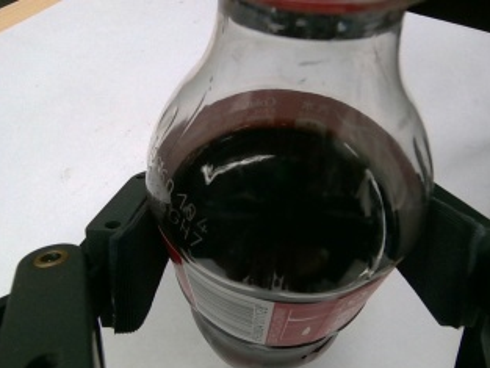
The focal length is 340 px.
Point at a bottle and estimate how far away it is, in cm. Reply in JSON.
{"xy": [290, 174], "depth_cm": 6.7}
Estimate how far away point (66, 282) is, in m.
0.065
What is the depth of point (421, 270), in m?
0.092
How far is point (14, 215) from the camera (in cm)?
23.3
